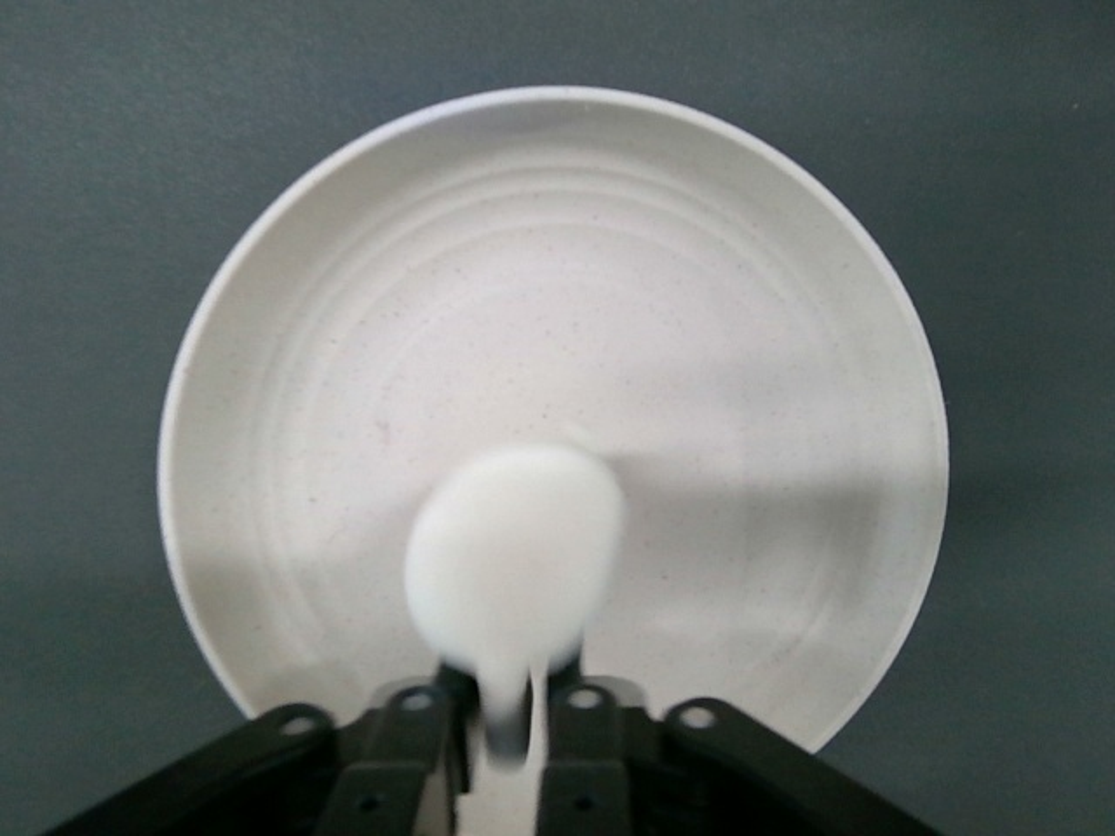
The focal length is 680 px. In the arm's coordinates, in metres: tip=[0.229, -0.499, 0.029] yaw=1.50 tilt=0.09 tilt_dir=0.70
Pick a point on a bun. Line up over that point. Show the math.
Bun: at (514, 552)
Where the gripper would land: (520, 680)
Gap right in the picture ≈ 0.000 m
Gap up in the picture ≈ 0.034 m
Picture right, in the arm's axes = (cos(yaw), sin(yaw)) = (cos(1.50), sin(1.50)) = (0.071, 0.997)
Picture up, in the arm's axes = (-sin(yaw), cos(yaw)) = (-0.997, 0.071)
Move = gap right * picture right + gap up * picture up = 0.000 * (0.071, 0.997) + 0.034 * (-0.997, 0.071) = (-0.034, 0.002) m
Target = tip + move = (0.229, -0.499) + (-0.034, 0.002) = (0.195, -0.497) m
Distance to move = sqrt((-0.034)^2 + 0.002^2) = 0.034 m
Lined up to begin with (within 0.02 m)? 0.034 >= 0.02, so no
